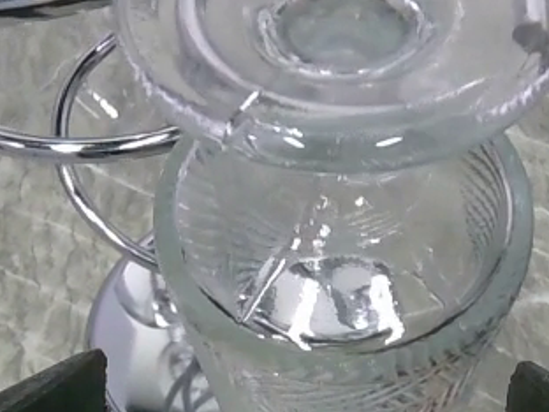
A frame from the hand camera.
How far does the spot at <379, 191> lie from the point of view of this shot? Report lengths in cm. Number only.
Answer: 11.4
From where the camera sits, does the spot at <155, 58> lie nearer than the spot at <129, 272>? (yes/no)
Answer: yes
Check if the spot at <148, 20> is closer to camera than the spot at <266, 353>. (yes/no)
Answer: yes
